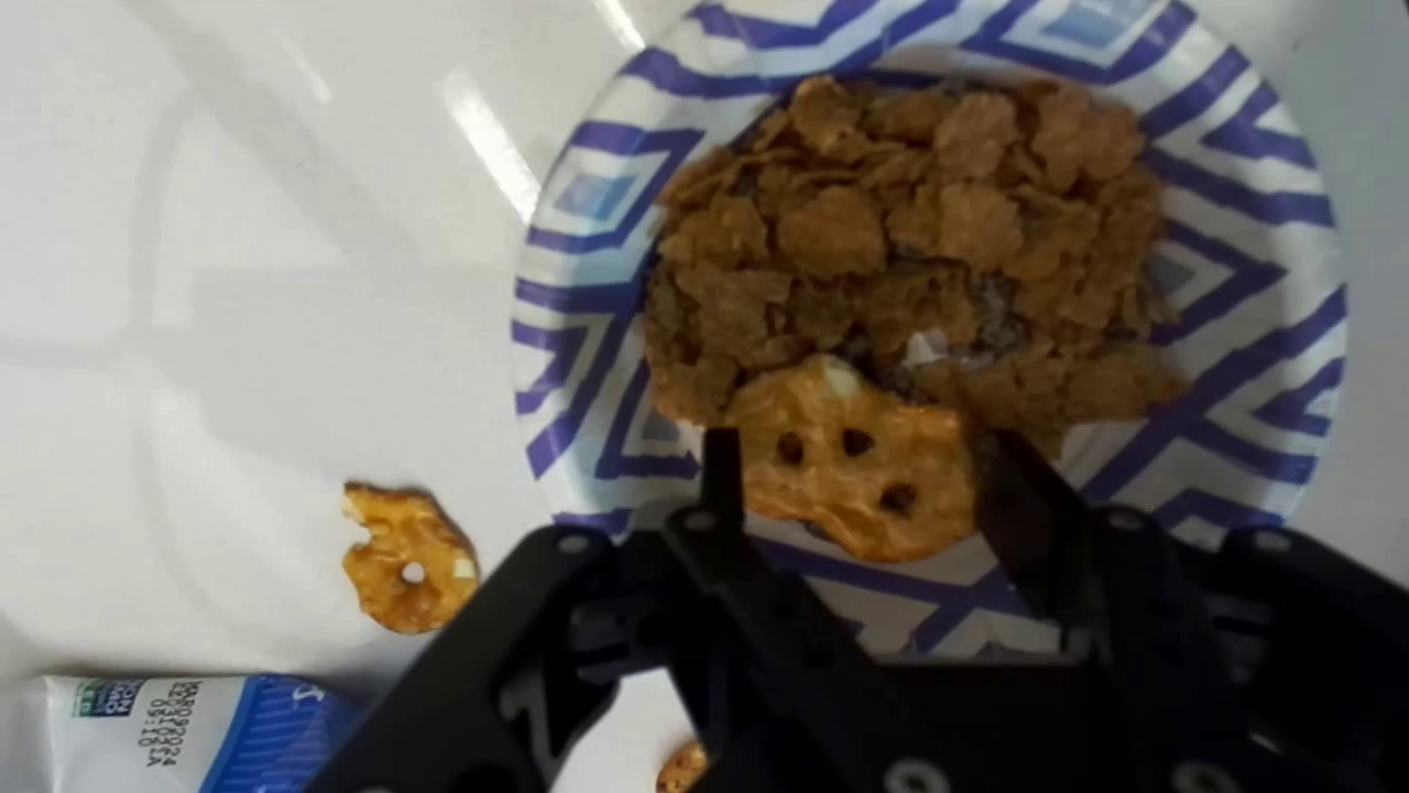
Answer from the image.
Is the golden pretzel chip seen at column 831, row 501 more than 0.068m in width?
No.
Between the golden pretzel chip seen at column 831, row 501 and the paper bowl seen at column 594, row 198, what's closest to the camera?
the paper bowl
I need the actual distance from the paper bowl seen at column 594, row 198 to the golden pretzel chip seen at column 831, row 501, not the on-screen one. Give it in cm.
Around 7.8cm, point to point.
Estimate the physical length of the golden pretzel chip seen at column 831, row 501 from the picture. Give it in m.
Maybe 0.054m.
